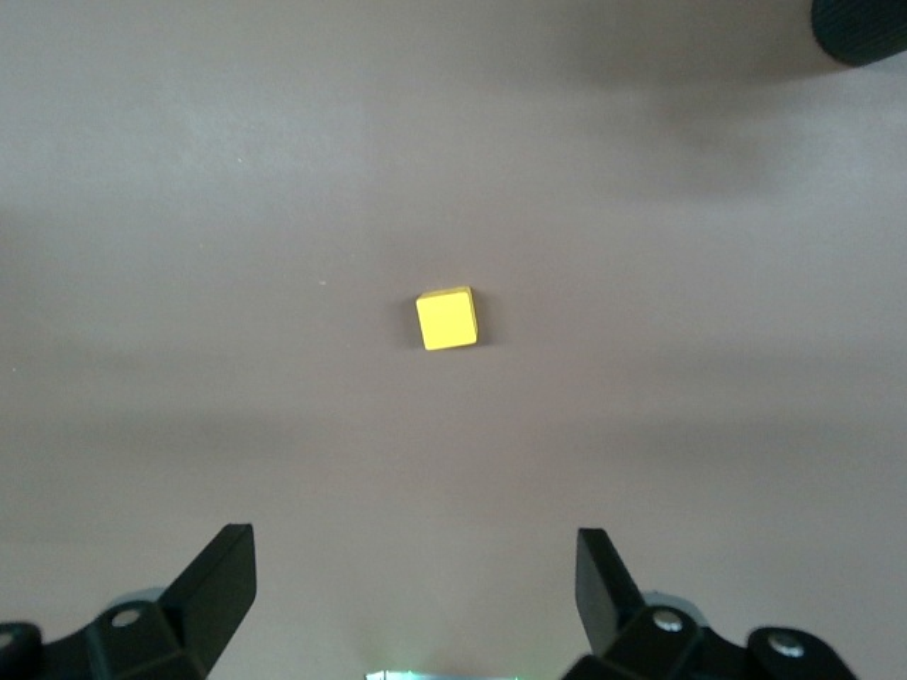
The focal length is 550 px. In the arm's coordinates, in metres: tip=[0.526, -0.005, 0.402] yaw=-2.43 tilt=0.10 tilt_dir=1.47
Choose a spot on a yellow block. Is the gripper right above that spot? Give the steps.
Yellow block: pixel (448, 325)
Spot straight below the gripper: (470, 334)
Offset right in the picture ≈ -0.020 m
Offset up in the picture ≈ 0.009 m
Picture right, in the arm's axes = (cos(yaw), sin(yaw)) = (cos(-2.43), sin(-2.43)) = (-0.757, -0.653)
Picture up, in the arm's axes = (-sin(yaw), cos(yaw)) = (0.653, -0.757)
Move = offset right × picture right + offset up × picture up = -0.020 × (-0.757, -0.653) + 0.009 × (0.653, -0.757) = (0.021, 0.006) m
Target = tip + move = (0.526, -0.005) + (0.021, 0.006) = (0.547, 0.001) m
Length of the move = √(0.021² + 0.006²) = 0.022 m
Lined up (within 0.02 m)? 0.022 ≥ 0.02, so no
